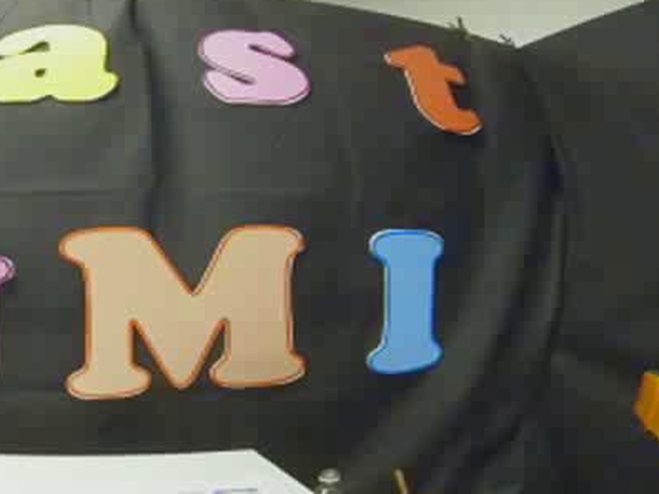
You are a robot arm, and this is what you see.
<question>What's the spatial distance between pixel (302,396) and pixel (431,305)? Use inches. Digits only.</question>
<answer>12.6</answer>
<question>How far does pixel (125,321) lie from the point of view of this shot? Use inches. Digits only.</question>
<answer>28.0</answer>
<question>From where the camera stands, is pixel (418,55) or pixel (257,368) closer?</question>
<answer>pixel (257,368)</answer>
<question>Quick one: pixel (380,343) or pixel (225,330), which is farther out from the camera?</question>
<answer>pixel (380,343)</answer>
